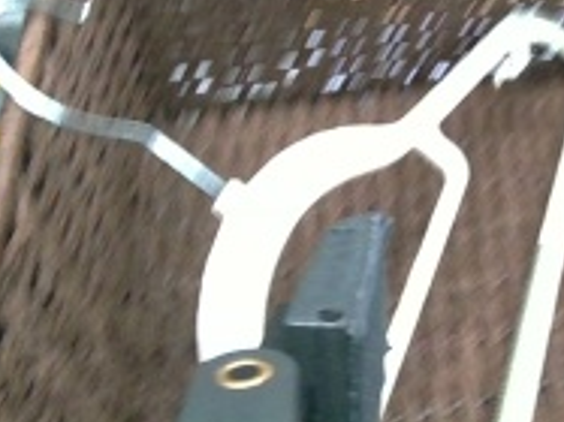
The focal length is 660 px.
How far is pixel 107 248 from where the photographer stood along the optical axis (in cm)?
25.0

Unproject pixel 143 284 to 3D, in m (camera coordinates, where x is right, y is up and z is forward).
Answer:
(-0.055, -0.031, 0.287)

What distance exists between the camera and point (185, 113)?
0.348 m

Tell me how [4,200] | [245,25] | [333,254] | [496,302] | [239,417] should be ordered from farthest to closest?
[245,25] → [496,302] → [4,200] → [333,254] → [239,417]

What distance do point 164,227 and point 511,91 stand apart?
0.192 metres

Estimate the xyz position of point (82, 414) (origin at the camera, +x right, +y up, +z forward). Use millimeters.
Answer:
(-55, -58, 199)

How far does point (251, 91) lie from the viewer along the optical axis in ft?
1.132

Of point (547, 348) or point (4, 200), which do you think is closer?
point (4, 200)

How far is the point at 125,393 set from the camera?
24.7 centimetres

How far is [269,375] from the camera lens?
0.239 ft

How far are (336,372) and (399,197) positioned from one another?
0.232 m

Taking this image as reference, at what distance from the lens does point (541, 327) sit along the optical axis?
0.253 meters

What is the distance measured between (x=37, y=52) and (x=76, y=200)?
0.044m

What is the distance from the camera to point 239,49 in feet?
1.076

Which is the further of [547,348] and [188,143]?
[188,143]

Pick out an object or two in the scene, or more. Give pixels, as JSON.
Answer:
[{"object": "white hanger", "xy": [441, 152]}]

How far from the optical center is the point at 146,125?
323 millimetres

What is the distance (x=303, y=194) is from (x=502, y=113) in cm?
16.4
